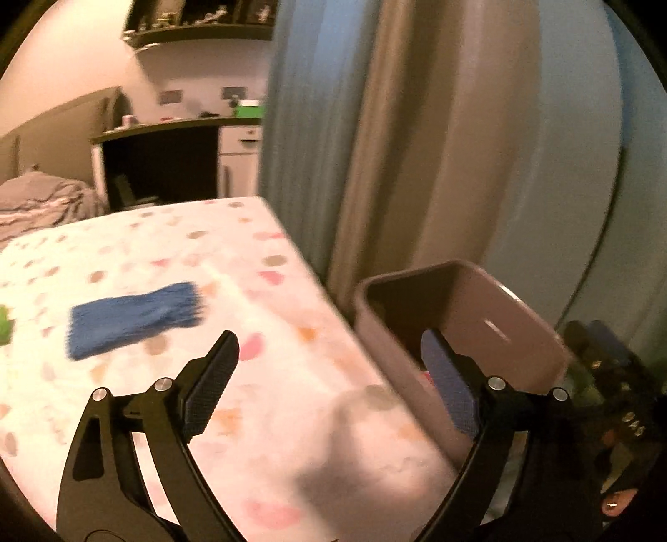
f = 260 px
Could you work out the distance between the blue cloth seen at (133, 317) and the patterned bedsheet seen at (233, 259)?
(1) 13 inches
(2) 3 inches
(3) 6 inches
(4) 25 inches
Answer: 3
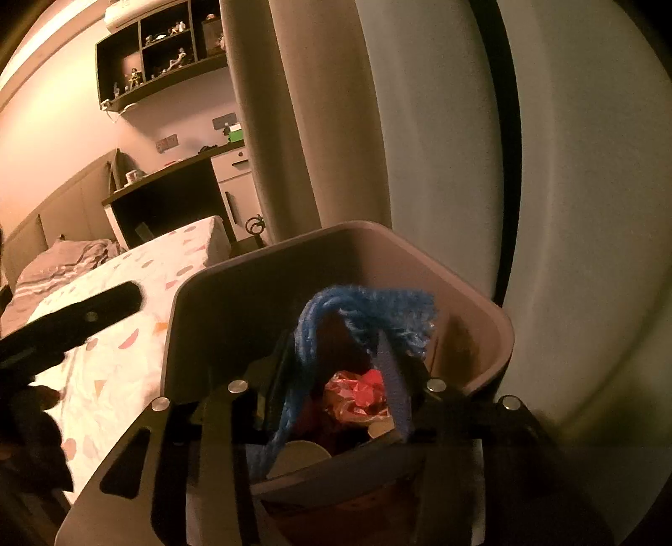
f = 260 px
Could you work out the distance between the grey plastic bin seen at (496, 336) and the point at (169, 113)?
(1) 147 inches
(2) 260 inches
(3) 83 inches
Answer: 3
